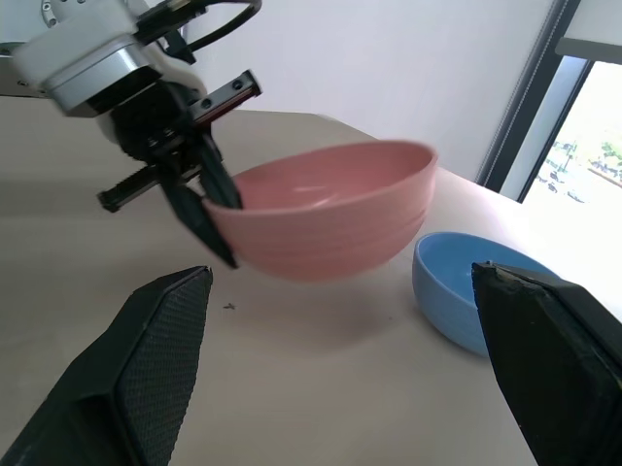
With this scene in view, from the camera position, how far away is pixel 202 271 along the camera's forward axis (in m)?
0.10

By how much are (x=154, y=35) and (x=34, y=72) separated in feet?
0.17

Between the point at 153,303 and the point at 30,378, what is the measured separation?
178 millimetres

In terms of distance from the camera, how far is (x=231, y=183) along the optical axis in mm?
233

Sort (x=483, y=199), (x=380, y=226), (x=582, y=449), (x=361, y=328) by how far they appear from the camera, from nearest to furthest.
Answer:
(x=582, y=449)
(x=380, y=226)
(x=361, y=328)
(x=483, y=199)

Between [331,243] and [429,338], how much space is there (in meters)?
0.15

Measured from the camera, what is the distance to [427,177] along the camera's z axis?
0.19 m

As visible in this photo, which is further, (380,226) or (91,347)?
(380,226)

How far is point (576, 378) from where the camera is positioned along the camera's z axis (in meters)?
0.06

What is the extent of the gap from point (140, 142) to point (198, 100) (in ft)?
0.14

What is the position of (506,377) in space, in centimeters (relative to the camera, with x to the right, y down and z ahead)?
(4.3, 3.1, 8.2)

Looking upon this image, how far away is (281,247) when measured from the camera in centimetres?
18.3

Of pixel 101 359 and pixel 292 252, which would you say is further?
pixel 292 252

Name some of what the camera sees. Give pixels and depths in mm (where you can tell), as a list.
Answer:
- pink bowl (327,218): 170 mm
- blue bowl (466,292)

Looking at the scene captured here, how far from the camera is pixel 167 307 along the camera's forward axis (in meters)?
0.07

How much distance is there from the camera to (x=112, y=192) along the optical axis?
0.24 metres

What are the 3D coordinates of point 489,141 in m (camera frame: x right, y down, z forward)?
(0.501, -0.249, 1.039)

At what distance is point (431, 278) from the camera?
0.26m
